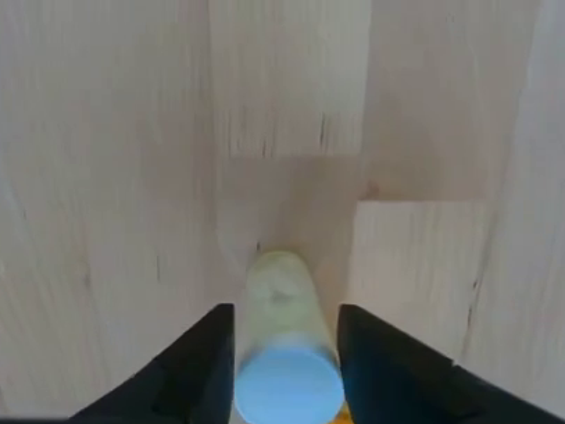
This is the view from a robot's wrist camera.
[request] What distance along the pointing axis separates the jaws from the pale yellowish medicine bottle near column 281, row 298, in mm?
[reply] 13mm
